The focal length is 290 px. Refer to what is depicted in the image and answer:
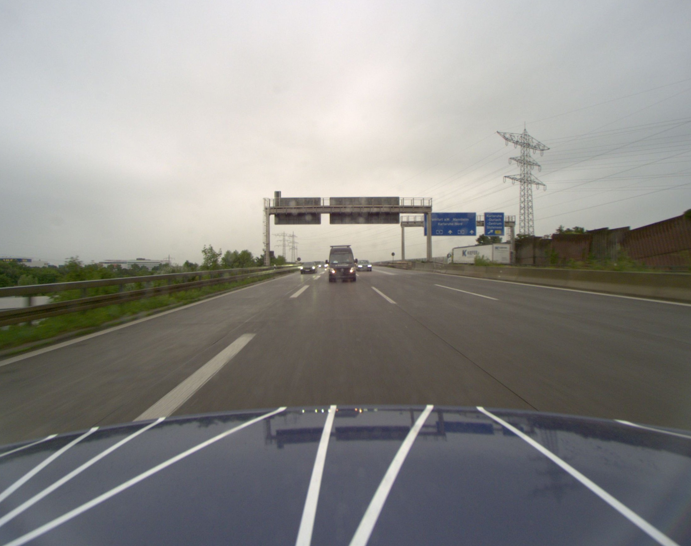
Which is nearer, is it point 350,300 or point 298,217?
point 350,300

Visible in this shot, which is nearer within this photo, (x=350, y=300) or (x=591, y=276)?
(x=350, y=300)

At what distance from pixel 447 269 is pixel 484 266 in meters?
4.95

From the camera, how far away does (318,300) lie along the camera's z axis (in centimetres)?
1182

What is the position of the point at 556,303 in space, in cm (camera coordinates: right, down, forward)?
(698, 99, 980)

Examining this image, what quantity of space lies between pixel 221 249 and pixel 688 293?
26773 mm

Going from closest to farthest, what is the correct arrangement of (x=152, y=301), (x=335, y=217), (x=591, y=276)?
(x=152, y=301) < (x=591, y=276) < (x=335, y=217)

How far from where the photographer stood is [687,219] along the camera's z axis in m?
26.7

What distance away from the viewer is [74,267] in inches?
686

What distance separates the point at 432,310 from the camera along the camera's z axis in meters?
9.12

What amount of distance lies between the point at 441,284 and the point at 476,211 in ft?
127

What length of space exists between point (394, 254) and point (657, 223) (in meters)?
37.7

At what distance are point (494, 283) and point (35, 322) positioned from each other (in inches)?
726

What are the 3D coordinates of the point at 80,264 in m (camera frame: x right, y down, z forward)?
(-16.85, -0.52, 17.47)

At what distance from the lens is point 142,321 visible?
8.42m

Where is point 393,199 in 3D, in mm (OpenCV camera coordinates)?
(6084, -9466, 36426)

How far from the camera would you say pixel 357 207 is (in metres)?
36.0

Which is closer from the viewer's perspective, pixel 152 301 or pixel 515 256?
pixel 152 301

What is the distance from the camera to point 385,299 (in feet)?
37.6

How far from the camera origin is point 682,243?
27150 mm

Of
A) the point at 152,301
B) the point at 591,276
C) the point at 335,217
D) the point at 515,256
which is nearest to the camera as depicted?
the point at 152,301

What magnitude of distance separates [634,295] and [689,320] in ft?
11.8

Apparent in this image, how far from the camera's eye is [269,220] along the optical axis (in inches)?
1389
